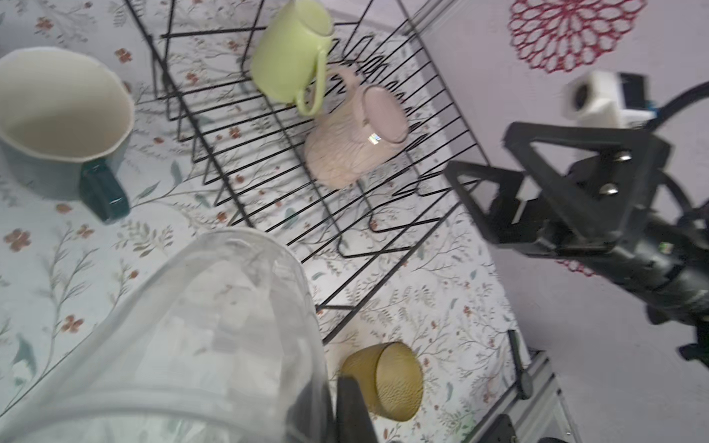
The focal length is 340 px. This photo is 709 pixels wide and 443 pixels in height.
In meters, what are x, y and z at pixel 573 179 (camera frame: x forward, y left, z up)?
(0.261, -0.162, 0.030)

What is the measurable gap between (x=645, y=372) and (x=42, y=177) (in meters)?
0.882

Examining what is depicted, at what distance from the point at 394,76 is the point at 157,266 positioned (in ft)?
1.865

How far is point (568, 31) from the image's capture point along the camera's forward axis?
0.623 m

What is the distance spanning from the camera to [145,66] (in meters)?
0.371

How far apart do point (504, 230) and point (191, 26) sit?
44.8cm

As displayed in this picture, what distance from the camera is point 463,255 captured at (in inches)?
26.14

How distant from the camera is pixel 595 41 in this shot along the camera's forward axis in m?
0.599

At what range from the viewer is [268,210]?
0.421 metres

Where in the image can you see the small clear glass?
[192,323]

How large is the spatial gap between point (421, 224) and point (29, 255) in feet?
1.686

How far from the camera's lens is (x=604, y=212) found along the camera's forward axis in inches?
8.18

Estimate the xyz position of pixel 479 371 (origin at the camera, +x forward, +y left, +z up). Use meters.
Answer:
(0.592, -0.206, -0.234)

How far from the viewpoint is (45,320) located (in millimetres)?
261

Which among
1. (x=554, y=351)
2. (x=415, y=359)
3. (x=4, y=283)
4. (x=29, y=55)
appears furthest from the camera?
(x=554, y=351)

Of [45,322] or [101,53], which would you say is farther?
[101,53]

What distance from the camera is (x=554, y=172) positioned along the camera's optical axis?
0.699 feet

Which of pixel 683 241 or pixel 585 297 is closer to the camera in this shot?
pixel 683 241
